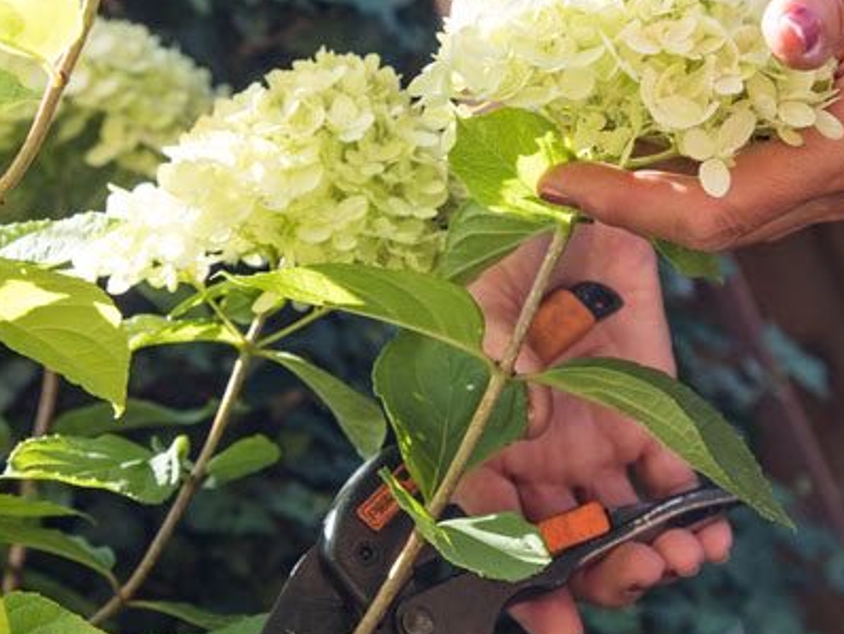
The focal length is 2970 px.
I need to know which of the orange handle grip at (575, 526) and the hydrangea flower cluster at (645, 39) is farther from the camera.
Answer: orange handle grip
distance camera the twig at (191, 478)
(Unit: centimeters) Digits only.
Answer: 120
Now find how far the hydrangea flower cluster at (645, 39) is from the twig at (191, 478). (Unit: centimeters) Digits only.
Answer: 33
